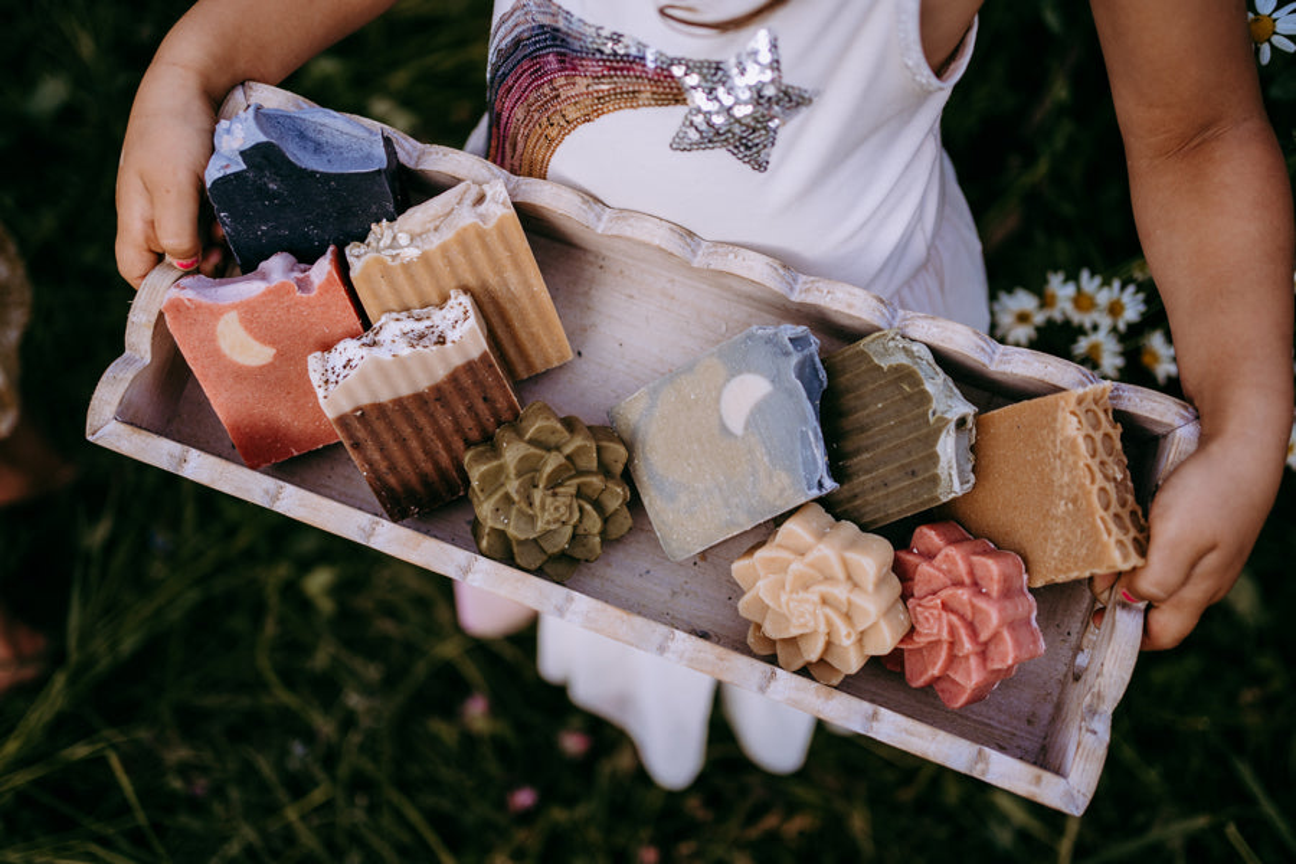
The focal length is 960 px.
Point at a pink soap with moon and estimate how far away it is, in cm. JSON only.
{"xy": [264, 349], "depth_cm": 36.5}
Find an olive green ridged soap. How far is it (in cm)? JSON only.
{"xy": [893, 431], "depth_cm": 35.6}
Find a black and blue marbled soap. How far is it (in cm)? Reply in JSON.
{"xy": [300, 182], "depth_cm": 35.2}
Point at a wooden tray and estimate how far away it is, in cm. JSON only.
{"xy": [631, 585], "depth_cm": 38.6}
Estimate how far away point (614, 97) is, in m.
0.359
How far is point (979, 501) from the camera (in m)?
0.372
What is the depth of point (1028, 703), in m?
0.377
